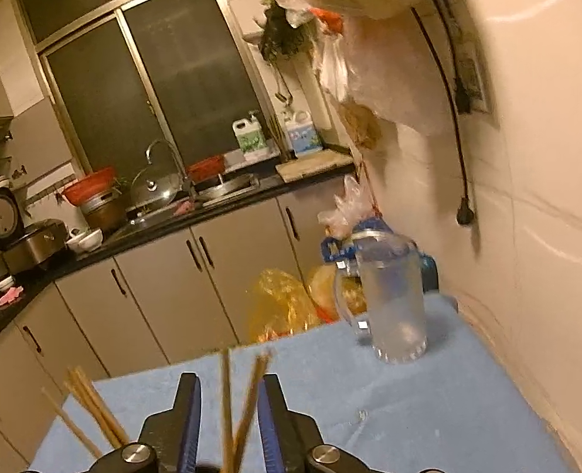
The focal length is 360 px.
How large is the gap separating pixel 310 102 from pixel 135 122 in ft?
3.208

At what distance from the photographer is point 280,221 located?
1.455 meters

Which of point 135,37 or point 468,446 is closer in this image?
point 468,446

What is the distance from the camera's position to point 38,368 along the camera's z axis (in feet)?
3.599

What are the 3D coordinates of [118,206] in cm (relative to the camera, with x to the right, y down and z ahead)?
(-89.2, -18.2, 173.8)

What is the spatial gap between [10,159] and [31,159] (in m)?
0.168

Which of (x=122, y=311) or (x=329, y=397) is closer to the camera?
(x=329, y=397)

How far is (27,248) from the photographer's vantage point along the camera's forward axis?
4.321ft

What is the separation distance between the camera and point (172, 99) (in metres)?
1.850

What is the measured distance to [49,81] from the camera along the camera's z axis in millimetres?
1663

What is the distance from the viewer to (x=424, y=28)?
505 mm

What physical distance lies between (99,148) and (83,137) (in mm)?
131

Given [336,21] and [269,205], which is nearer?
[336,21]

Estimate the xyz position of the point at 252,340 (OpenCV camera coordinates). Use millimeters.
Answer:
(-101, 283, 949)

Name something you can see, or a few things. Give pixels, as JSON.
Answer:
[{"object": "clear plastic pitcher", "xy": [396, 296]}]

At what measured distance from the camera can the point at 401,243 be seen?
44.8 centimetres

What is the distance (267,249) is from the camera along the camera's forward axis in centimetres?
148.6

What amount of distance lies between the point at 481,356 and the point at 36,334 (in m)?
1.512
